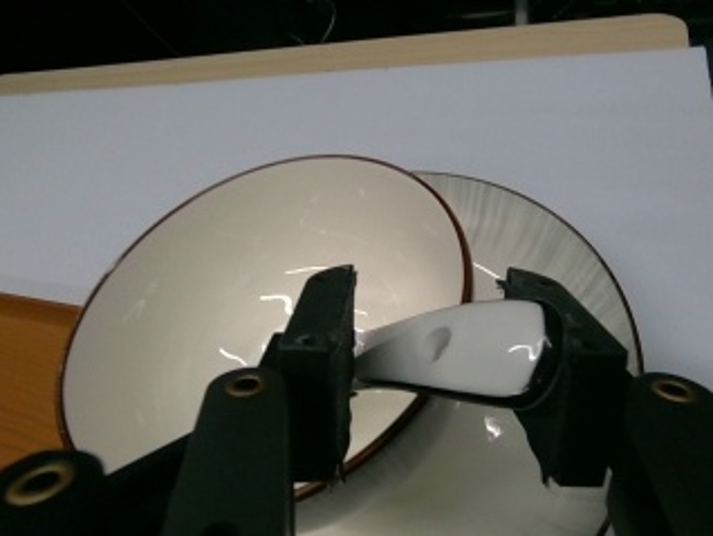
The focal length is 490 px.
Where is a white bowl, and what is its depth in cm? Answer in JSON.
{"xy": [187, 308], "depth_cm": 15.4}
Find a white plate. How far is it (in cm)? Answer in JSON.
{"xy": [451, 483], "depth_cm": 14.9}
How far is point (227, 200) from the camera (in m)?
0.17
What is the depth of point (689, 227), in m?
0.20
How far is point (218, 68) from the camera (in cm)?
48.5
